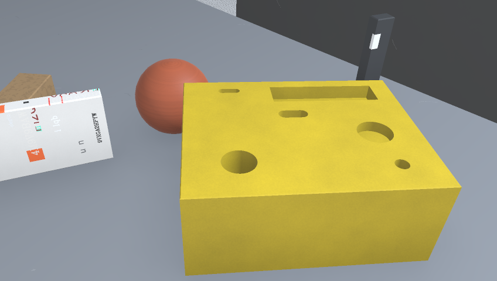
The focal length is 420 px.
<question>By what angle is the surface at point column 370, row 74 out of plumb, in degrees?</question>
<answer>0°.</answer>
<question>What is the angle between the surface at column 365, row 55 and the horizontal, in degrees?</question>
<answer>90°.</answer>
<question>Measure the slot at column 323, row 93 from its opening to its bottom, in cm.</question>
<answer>0.9 cm.</answer>
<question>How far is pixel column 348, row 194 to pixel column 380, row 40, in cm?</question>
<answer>20.8 cm.</answer>
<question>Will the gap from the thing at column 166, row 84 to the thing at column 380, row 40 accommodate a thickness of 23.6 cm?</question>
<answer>No.</answer>
